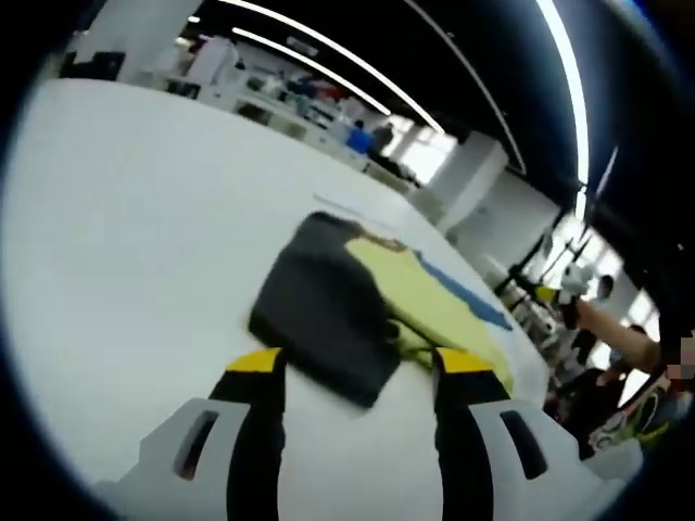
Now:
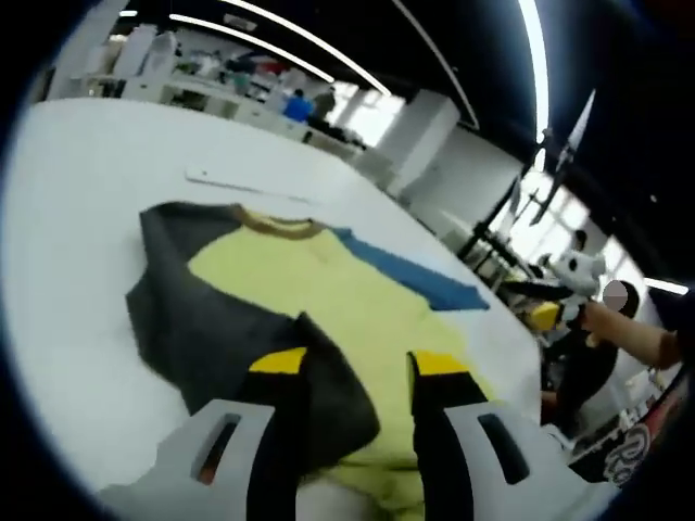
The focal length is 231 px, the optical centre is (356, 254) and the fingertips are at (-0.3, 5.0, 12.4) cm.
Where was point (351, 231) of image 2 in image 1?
[421, 254]
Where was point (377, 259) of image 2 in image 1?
[440, 278]
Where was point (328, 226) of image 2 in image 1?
[408, 246]
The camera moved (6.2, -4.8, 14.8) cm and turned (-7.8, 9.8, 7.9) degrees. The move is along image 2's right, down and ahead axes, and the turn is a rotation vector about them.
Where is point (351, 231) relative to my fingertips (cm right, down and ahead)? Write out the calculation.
In image 1: (421, 254)
Lens distortion: too large to triangulate
Estimated depth ≈ 37.1 cm
Right of the camera = (x − centre x) × depth / focal length = (351 − 356) × 37.1 / 231 = -0.8 cm
Down from the camera = (y − centre y) × depth / focal length = (231 − 254) × 37.1 / 231 = -3.7 cm
From the fingertips = (right, down, depth) − fingertips = (-0.8, -3.7, 37.1) − (-0.3, 5.0, 12.4) = (-0.5, -8.7, 24.7) cm
Is that point where the fingertips would close? no
